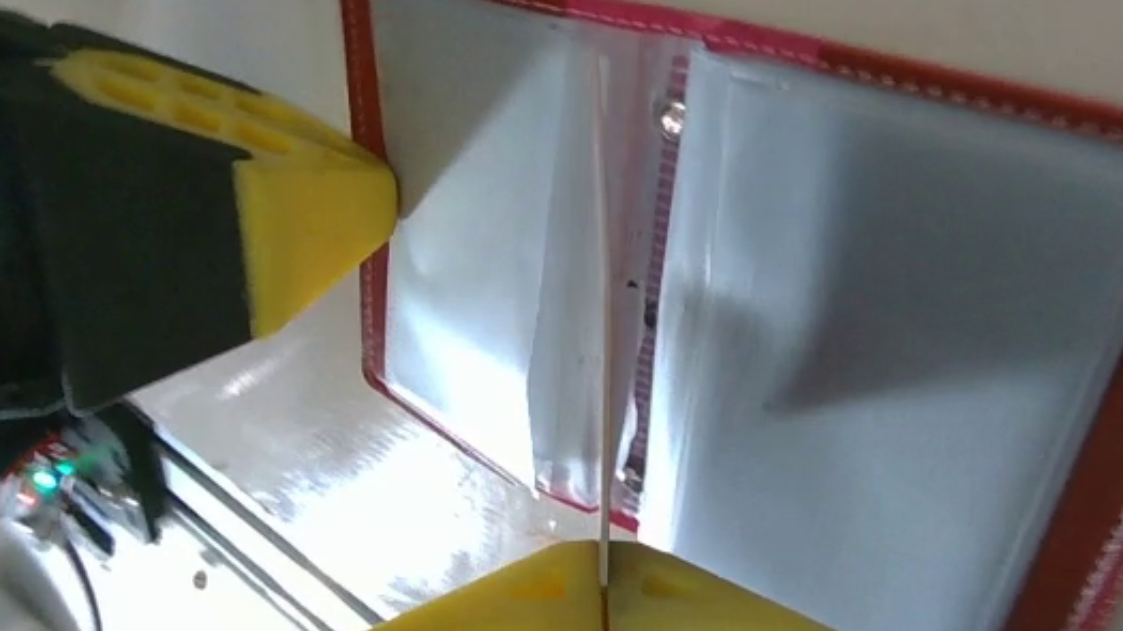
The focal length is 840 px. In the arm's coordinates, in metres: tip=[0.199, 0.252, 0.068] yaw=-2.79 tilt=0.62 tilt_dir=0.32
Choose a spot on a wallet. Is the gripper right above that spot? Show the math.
Wallet: at (895, 330)
Going straight down, the gripper lands at: (790, 395)
Error right in the image: about 0.014 m
Error up in the image: about 0.015 m
Image right, in the arm's axes = (cos(yaw), sin(yaw)) = (cos(-2.79), sin(-2.79)) = (-0.939, -0.344)
Image up, in the arm's axes = (-sin(yaw), cos(yaw)) = (0.344, -0.939)
Move = error right * image right + error up * image up = 0.014 * (-0.939, -0.344) + 0.015 * (0.344, -0.939) = (-0.008, -0.019) m
Goal = tip + move = (0.199, 0.252) + (-0.008, -0.019) = (0.191, 0.233) m
Distance to move = sqrt((-0.008)^2 + (-0.019)^2) = 0.021 m
Lined up (within 0.02 m)? 0.021 >= 0.02, so no
